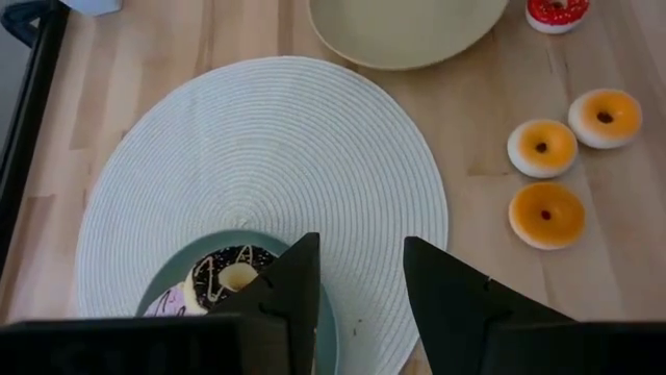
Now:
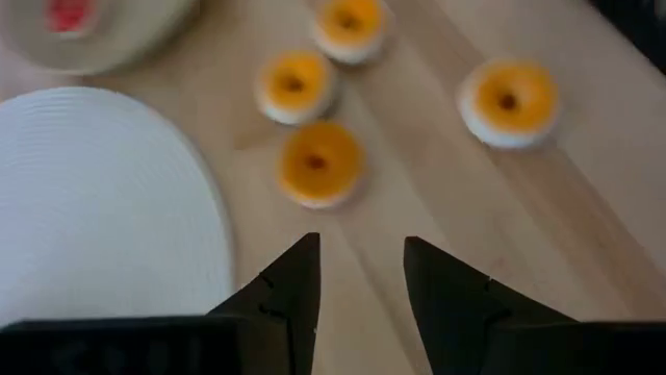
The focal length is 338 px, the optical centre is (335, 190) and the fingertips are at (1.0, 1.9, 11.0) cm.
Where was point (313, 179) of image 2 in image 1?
[537, 225]
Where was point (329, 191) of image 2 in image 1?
[546, 238]
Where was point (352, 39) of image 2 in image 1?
[602, 130]
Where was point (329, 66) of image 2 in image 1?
[575, 143]
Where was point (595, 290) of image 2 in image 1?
out of view
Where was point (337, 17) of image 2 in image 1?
[595, 109]
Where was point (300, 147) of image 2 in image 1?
[537, 199]
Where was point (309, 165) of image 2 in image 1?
[539, 214]
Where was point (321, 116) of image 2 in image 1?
[552, 177]
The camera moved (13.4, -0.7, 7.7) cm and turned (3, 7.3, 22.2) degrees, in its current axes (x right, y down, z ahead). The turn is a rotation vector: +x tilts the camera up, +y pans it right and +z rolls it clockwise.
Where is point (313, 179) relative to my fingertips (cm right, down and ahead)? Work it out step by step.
Match in image 1: (537, 225)
Lens distortion: small
Corrected for the turn = (537, 225) rotated by (-3, -7.3, -22.2) degrees = (485, 173)
Shift in x = 485 - 313 = 172 px
Pixels from centre = 485 - 335 = 150 px
Depth = (focal length * move right - pixels from centre * move ahead) / shift = (338 * 13.4 - 150 * 7.7) / 172 = (4529.2 - 1155) / 172 = 3374.2 / 172 = 19.6 cm
Right of the camera = (x - centre x) * depth / focal length = (313 - 335) * 19.6 / 338 = -1.3 cm
Down from the camera = (y - centre y) * depth / focal length = (179 - 190) * 19.6 / 338 = -0.6 cm
Offset = (right, down, depth) - fingertips = (-1.3, -0.6, 19.6) - (1.0, 1.9, 11.0) = (-2.3, -2.5, 8.6) cm
Between the fingers? no
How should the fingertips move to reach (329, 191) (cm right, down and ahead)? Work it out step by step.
Match in image 1: (546, 238)
Lens distortion: small
Corrected for the turn = (546, 238) rotated by (-3, -7.3, -22.2) degrees = (497, 182)
Shift in x = 497 - 329 = 168 px
Pixels from centre = 497 - 335 = 162 px
Depth = (focal length * move right - pixels from centre * move ahead) / shift = (338 * 13.4 - 162 * 7.7) / 168 = (4529.2 - 1247.4) / 168 = 3281.8 / 168 = 19.5 cm
Right of the camera = (x - centre x) * depth / focal length = (329 - 335) * 19.5 / 338 = -0.3 cm
Down from the camera = (y - centre y) * depth / focal length = (191 - 190) * 19.5 / 338 = 0.1 cm
Offset = (right, down, depth) - fingertips = (-0.3, 0.1, 19.5) - (1.0, 1.9, 11.0) = (-1.3, -1.8, 8.5) cm
Between the fingers? no
